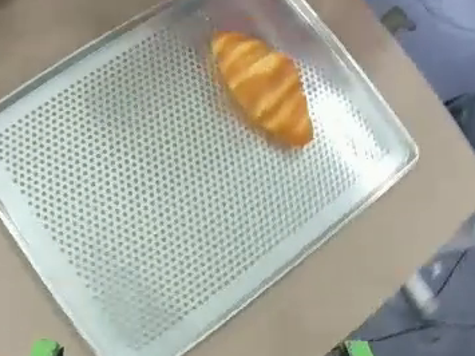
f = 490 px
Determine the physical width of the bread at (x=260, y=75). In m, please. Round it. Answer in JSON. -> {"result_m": 0.07}
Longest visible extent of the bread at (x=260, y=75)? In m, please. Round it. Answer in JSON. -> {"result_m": 0.13}
